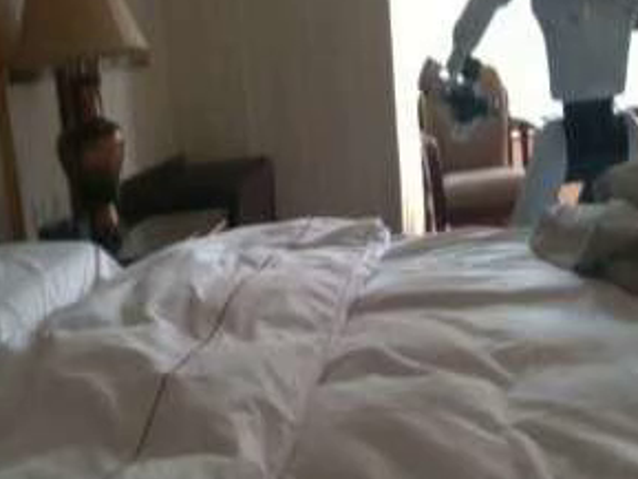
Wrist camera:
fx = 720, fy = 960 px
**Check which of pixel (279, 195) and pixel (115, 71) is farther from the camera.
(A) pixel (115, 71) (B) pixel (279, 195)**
B

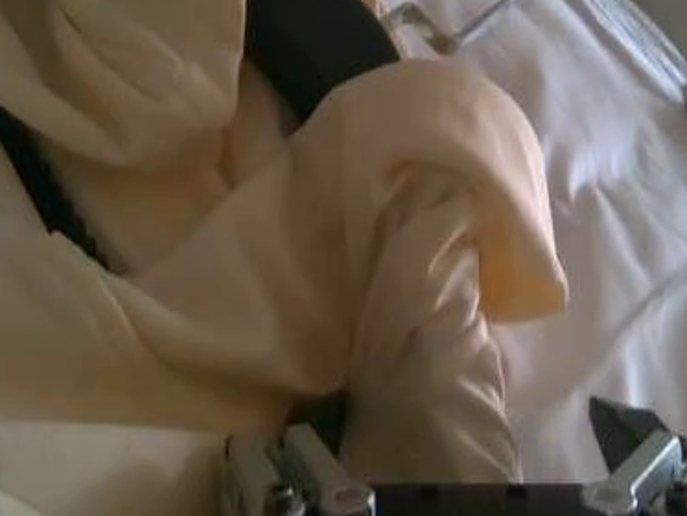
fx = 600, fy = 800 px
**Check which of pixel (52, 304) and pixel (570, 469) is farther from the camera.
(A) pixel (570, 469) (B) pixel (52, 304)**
A

